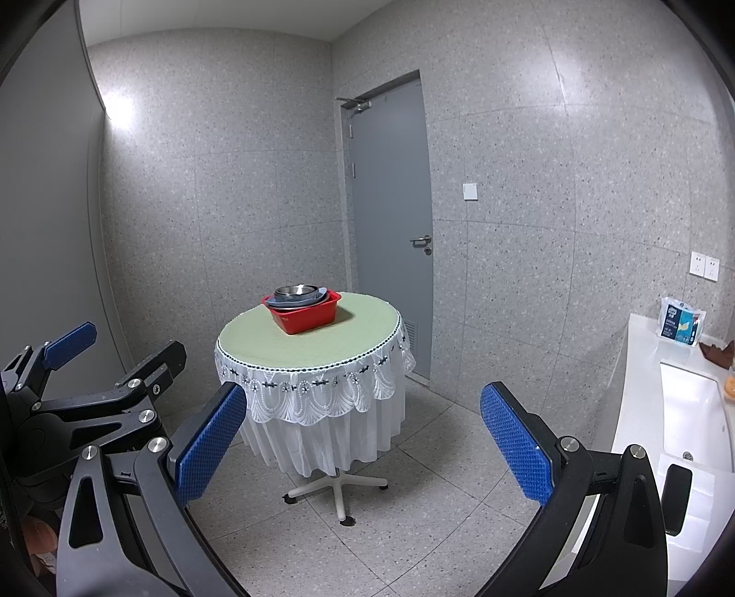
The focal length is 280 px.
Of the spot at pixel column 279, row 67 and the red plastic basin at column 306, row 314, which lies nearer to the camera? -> the red plastic basin at column 306, row 314
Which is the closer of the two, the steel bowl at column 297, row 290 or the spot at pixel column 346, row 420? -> the spot at pixel column 346, row 420
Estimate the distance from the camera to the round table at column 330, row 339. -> about 76.4 cm
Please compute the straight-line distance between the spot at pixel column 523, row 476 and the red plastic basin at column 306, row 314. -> about 75.8 cm
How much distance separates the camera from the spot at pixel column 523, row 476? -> about 7.2 cm
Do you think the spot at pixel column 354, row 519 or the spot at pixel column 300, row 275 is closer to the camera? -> the spot at pixel column 354, row 519
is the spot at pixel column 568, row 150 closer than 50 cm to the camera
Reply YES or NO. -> NO
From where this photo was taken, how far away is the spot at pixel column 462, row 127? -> about 120.7 cm
